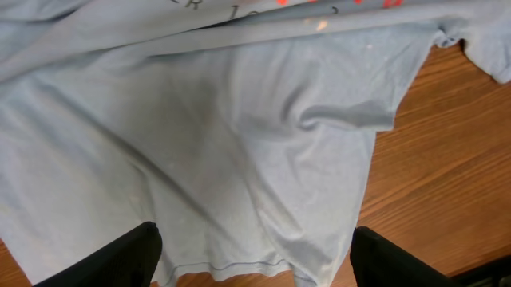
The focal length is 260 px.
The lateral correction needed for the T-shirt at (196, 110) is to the left.
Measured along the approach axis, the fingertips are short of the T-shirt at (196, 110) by 0.181 m.
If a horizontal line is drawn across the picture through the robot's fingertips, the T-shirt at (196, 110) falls above it.
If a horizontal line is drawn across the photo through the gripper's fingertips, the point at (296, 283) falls below it.
